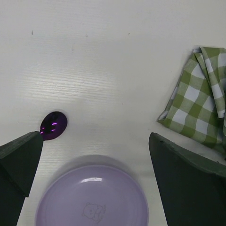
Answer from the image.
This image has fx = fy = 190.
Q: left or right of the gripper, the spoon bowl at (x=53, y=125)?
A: Left.
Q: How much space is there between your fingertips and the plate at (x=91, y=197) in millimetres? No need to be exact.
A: 233 mm.
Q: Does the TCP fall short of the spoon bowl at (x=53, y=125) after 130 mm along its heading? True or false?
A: False.
